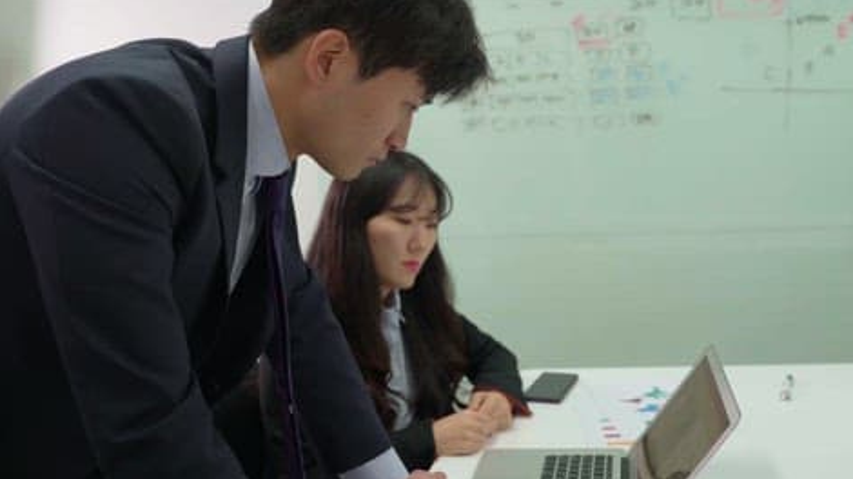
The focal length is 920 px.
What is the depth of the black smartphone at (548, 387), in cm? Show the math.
Opposite edges: (524, 396), (578, 376)
Real span across the line of sight: about 10.9 cm
Span in the image = sqrt((578 - 524)^2 + (396 - 376)^2) = 58 px
Distance = focal length * real span / span in the image = 920 * 10.9 / 58 = 172.9 cm
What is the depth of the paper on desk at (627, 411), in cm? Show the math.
Opposite edges: (594, 396), (670, 396)
Real span across the line of sight: about 13.2 cm
Span in the image = 670 - 594 = 76 px
Distance = focal length * real span / span in the image = 920 * 13.2 / 76 = 159.8 cm
